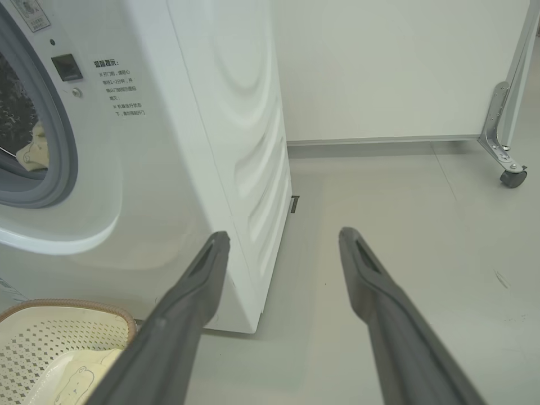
Operator: Which is more close to camera, pixel (140, 58) or pixel (244, 338)?
Robot: Pixel (140, 58)
Operator: Determine whether pixel (322, 185) is positioned farther from the camera than pixel (164, 80).
Robot: Yes
Operator: If I'm looking through this camera, how far away is pixel (269, 125)? No need to be exact. Don't use digits.
Robot: Fifty-three centimetres
